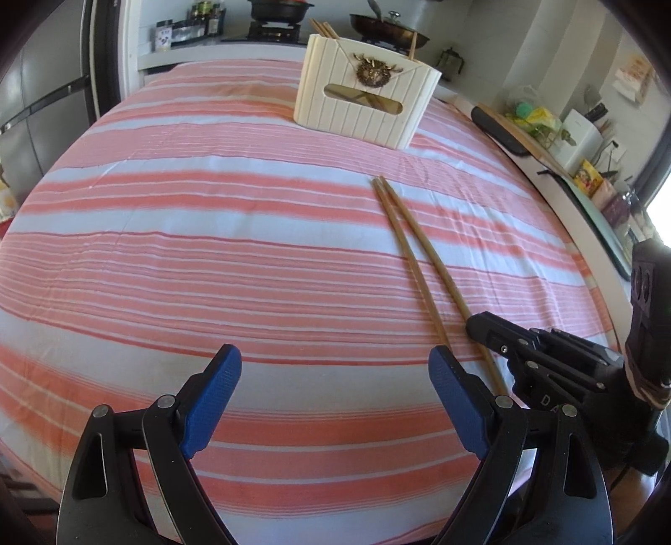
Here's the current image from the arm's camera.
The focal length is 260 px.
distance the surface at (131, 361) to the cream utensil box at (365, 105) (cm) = 33
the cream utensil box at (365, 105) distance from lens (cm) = 26
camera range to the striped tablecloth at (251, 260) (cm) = 16
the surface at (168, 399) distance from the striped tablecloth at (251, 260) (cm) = 11
